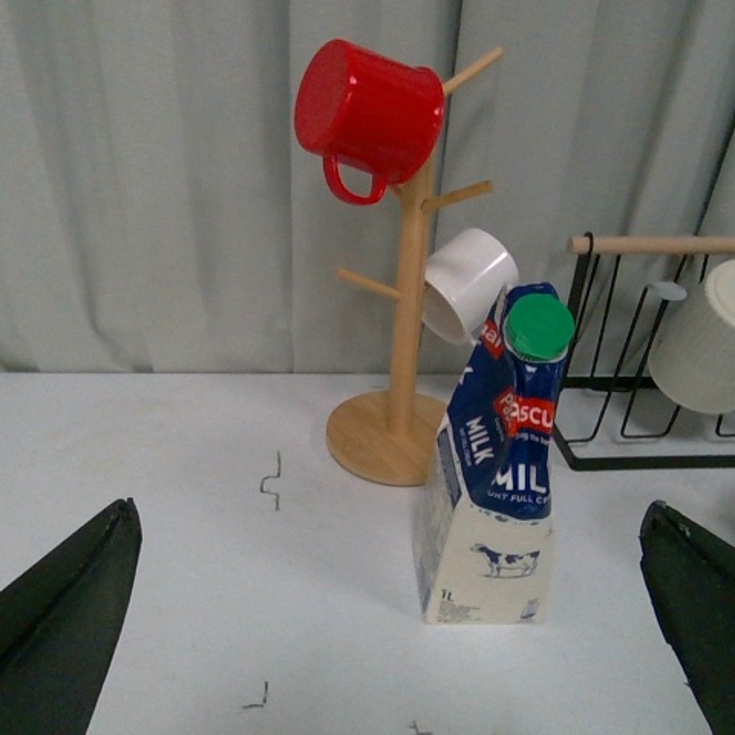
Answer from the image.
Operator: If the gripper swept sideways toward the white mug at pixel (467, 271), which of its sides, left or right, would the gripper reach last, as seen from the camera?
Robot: Right.
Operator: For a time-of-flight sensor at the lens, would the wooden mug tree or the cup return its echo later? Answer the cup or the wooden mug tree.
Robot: The wooden mug tree.
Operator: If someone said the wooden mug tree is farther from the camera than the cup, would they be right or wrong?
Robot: Right.
